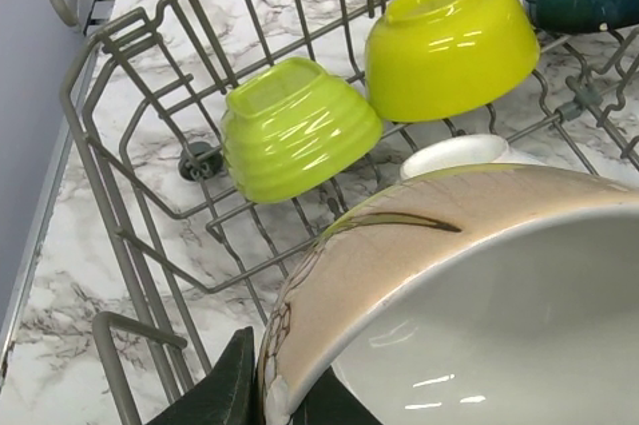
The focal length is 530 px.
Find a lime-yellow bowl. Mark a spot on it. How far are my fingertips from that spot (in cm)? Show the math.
Where the fingertips would meet: pixel (281, 344), depth: about 14.9 cm
Lime-yellow bowl: pixel (453, 43), depth: about 29.9 cm
Forward = object depth - fingertip depth = 29.9 - 14.9 = 15.0 cm
Right of the fingertips: about 9.2 cm
Down from the fingertips: about -15.3 cm
Total distance = sqrt(forward^2 + right^2 + down^2) = sqrt(15.0^2 + 9.2^2 + (-15.3)^2) = 23.3 cm
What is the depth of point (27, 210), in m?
0.48
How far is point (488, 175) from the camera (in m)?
0.11
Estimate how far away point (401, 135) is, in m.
0.41
